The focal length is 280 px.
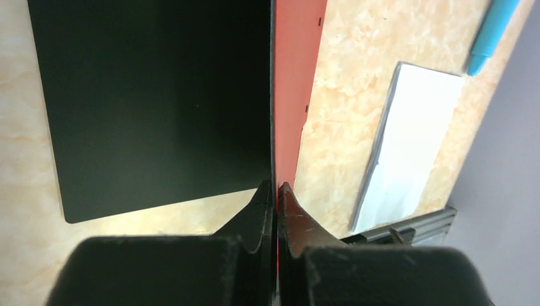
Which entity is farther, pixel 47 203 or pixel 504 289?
pixel 504 289

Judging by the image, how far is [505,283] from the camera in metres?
0.683

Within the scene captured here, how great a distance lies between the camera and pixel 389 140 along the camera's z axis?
0.460 m

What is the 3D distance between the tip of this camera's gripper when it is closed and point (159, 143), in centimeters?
16.2

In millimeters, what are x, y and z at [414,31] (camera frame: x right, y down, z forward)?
(206, -178, 401)

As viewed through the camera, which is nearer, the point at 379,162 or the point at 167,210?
the point at 167,210

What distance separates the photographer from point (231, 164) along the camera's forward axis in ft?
1.038

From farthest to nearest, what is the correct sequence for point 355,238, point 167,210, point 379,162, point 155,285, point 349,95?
point 355,238 → point 379,162 → point 349,95 → point 167,210 → point 155,285

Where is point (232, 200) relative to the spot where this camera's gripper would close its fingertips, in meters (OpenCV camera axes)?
(-0.051, 0.039, 0.188)

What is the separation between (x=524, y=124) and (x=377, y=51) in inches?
20.68

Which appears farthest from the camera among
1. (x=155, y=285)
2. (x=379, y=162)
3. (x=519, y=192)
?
(x=519, y=192)

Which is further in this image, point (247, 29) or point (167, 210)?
point (167, 210)

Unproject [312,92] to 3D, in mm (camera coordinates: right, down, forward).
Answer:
(48, -75, 341)

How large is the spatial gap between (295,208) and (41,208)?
0.244 meters

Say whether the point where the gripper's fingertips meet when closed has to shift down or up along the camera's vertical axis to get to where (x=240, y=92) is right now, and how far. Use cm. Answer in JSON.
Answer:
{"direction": "up", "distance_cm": 8.2}

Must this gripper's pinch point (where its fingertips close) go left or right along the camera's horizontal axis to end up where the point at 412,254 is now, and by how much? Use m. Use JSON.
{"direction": "right", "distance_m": 0.016}

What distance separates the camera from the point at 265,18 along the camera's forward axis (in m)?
0.274

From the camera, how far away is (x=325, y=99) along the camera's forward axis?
356mm

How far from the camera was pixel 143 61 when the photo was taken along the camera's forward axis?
0.757 ft

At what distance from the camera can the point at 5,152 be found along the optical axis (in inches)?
8.08

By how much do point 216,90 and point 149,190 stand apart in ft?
0.397

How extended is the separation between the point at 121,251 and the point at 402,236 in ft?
2.246

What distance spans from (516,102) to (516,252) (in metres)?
0.363

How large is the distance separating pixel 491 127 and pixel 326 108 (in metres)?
0.585

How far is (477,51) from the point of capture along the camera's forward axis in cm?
48.6

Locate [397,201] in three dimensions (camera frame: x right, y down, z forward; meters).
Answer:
(0.248, 0.098, 0.556)

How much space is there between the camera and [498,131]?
0.681 m
